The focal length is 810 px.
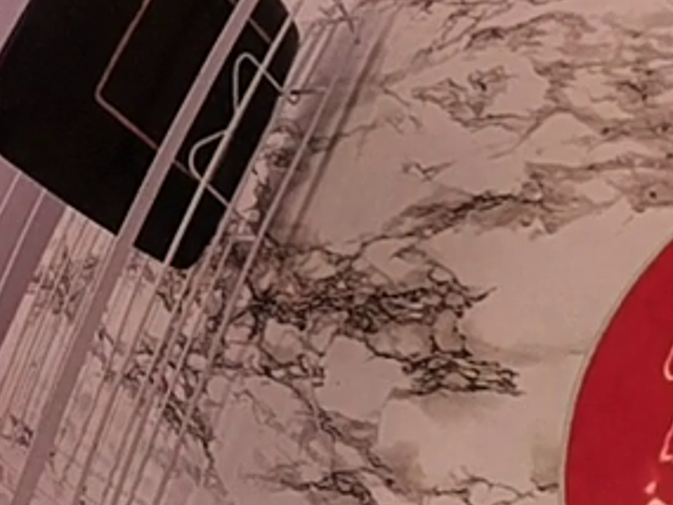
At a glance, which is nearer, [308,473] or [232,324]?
[308,473]

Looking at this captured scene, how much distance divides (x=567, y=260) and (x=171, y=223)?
0.754ft

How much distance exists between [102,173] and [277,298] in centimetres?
13.4

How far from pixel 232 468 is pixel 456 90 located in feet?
0.841

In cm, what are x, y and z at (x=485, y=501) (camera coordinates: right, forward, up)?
(6.4, 34.1, -10.9)

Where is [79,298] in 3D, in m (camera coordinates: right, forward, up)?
(-0.218, 0.668, -0.037)

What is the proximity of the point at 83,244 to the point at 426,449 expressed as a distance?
43.9 centimetres

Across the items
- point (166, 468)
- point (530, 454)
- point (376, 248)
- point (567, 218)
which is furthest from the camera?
point (166, 468)

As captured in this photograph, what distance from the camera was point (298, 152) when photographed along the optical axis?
551mm

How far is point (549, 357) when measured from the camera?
0.353 meters

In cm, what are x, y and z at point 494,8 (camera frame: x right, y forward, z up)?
(9.6, 48.9, 15.4)

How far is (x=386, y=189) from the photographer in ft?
1.556

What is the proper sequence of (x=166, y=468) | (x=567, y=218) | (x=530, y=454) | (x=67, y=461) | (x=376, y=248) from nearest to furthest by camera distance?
(x=530, y=454) < (x=567, y=218) < (x=376, y=248) < (x=166, y=468) < (x=67, y=461)

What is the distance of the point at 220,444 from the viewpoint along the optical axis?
0.470 m

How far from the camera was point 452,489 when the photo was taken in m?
0.355

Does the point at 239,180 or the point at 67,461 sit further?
the point at 67,461

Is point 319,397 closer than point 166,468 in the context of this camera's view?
Yes

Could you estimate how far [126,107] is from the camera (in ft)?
1.393

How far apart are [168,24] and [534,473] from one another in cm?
30.1

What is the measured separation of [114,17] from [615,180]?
0.883 ft

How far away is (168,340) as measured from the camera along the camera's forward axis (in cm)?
55.1

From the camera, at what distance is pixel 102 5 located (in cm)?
40.6

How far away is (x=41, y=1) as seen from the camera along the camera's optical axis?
38.6 centimetres
